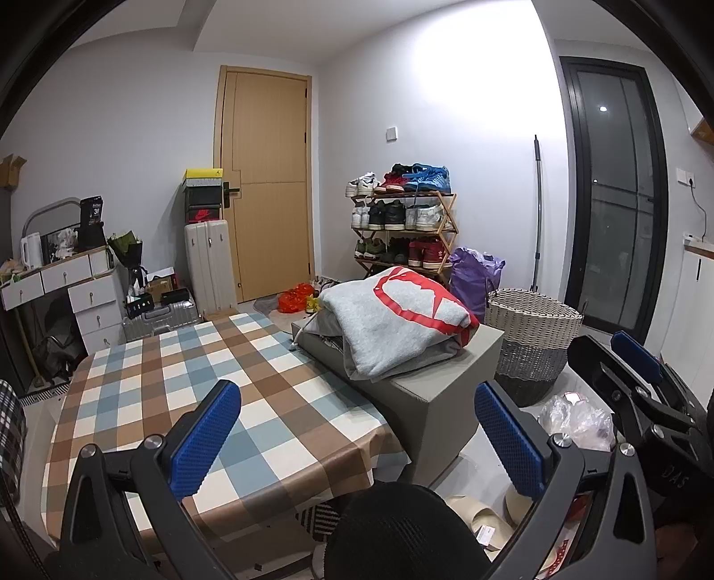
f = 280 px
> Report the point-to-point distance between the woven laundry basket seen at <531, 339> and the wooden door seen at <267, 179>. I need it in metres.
2.069 m
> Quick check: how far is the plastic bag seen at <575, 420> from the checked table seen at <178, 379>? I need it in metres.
0.877 m
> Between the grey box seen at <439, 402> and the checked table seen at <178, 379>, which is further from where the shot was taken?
the checked table
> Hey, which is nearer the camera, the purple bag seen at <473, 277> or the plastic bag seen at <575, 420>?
the plastic bag
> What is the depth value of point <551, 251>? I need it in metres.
1.099 m
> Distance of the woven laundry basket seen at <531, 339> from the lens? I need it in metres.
0.862 m
